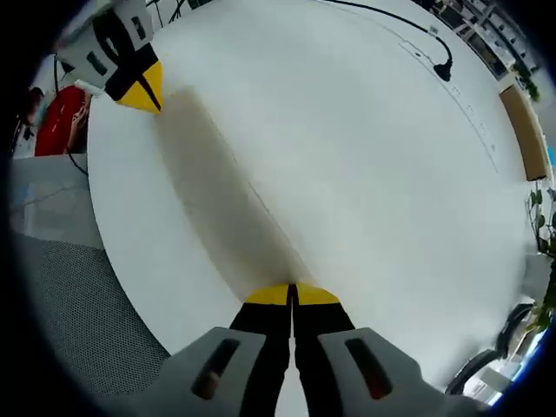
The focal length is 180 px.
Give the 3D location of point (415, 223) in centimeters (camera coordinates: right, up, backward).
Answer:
(12.7, -2.0, -15.0)

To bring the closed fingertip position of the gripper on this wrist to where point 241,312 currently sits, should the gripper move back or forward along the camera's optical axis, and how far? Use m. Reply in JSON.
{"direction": "back", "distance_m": 0.056}

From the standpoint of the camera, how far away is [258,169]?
156 mm

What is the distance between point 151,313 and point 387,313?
0.264 metres

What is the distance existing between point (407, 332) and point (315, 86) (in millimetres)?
294

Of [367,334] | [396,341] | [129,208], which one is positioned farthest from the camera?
[129,208]

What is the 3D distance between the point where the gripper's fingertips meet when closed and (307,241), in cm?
3.4

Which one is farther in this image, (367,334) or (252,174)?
(252,174)

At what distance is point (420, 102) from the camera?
165 millimetres

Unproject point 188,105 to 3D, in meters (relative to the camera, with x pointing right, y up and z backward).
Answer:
(-0.114, 0.113, -0.169)

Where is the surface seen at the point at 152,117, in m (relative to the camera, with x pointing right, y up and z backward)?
(-0.174, 0.111, -0.171)

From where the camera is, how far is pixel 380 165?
0.515 ft

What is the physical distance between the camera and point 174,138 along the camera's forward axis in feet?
0.538

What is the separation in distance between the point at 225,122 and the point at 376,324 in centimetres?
25.6

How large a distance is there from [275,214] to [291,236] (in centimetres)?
2.3

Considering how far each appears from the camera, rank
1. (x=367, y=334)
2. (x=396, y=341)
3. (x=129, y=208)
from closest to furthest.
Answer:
(x=367, y=334) < (x=396, y=341) < (x=129, y=208)

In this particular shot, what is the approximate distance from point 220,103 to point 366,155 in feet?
0.524

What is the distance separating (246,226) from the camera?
151mm

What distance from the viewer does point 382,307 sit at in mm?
142

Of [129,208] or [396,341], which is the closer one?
[396,341]

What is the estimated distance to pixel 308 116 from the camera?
164 millimetres

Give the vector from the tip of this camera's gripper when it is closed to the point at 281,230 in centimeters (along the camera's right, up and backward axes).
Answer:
(-1.6, 3.3, -2.3)

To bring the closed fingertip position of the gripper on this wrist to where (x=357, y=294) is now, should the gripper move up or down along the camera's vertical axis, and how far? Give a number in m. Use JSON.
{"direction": "down", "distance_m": 0.028}

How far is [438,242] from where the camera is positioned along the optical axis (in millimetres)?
147

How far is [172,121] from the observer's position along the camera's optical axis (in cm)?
16.7

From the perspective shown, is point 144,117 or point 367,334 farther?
point 144,117

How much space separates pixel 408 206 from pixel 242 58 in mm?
259
